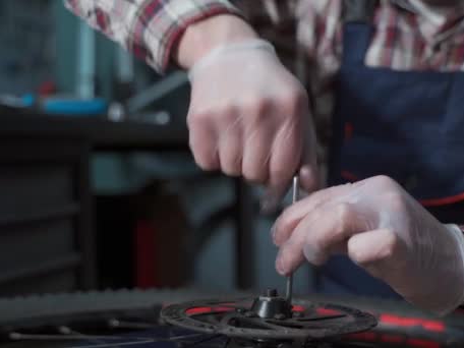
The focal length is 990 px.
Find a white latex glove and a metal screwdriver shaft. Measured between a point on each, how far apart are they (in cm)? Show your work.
White latex glove: at (381, 241), depth: about 65.9 cm
Metal screwdriver shaft: at (292, 274), depth: about 72.4 cm
Difference across the image: about 6.6 cm
Depth difference = 72.4 - 65.9 = 6.5 cm
Straight-line distance = sqrt(difference across the image^2 + depth difference^2) = sqrt(6.6^2 + 6.5^2) = 9.3 cm
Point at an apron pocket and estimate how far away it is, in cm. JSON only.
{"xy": [430, 166], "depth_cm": 106.7}
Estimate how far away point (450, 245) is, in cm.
74.9
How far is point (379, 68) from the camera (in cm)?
107.8
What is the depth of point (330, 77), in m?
1.13
